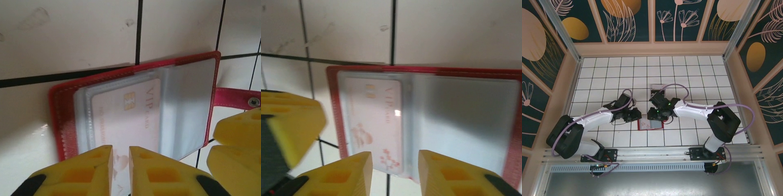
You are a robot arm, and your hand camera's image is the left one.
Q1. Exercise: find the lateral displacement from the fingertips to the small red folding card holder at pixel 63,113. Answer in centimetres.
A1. 3.1 centimetres to the left, roughly.

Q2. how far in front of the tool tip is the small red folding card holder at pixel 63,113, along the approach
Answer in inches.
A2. Roughly 0.7 inches.

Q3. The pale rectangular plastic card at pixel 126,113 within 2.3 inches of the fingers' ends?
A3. Yep

